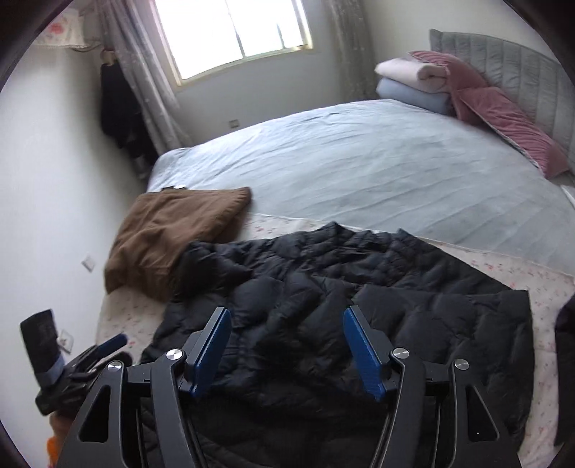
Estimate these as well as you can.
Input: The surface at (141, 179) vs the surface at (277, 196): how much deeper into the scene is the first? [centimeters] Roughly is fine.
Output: roughly 108 centimetres
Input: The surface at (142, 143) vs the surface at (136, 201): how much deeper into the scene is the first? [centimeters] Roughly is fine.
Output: roughly 84 centimetres
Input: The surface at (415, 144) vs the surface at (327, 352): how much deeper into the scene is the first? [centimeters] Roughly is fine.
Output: roughly 39 centimetres
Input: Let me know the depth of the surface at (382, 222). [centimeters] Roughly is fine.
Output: roughly 39 centimetres
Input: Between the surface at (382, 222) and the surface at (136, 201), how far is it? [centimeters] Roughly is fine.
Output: roughly 67 centimetres
